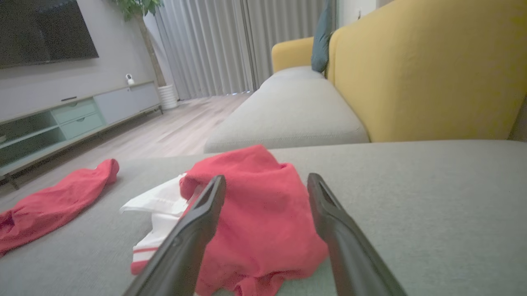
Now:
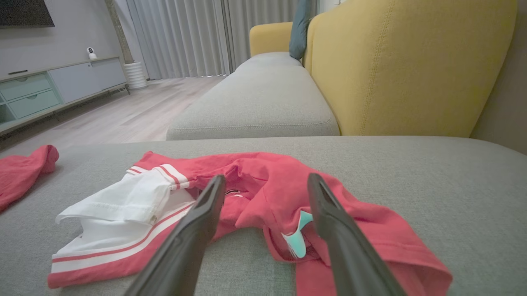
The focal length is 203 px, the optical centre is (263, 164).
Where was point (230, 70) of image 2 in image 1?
[254, 87]
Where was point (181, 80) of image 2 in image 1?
[208, 99]
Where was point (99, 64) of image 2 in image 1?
[137, 88]
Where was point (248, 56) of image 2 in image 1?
[270, 73]
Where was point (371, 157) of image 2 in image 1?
[405, 161]
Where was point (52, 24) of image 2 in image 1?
[96, 56]
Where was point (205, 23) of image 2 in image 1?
[229, 45]
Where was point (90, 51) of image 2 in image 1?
[129, 77]
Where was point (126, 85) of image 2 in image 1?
[159, 106]
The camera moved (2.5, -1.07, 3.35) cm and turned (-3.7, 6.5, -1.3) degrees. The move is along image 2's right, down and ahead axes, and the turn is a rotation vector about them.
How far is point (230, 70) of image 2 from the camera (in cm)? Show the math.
Match in image 1: (254, 87)
Lens distortion: small
Without the rotation = (254, 87) rotated by (3.7, -6.5, 1.3) degrees = (232, 70)
Disparity in x = 232 - 230 = 2 px, too small to triangulate
Depth by eye: about 350.3 cm
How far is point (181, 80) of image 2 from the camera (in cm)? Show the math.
Match in image 1: (208, 99)
Lens distortion: small
Without the rotation = (208, 99) rotated by (3.7, -6.5, 1.3) degrees = (182, 80)
Disparity in x = 182 - 181 = 1 px, too small to triangulate
Depth by eye: about 346.5 cm
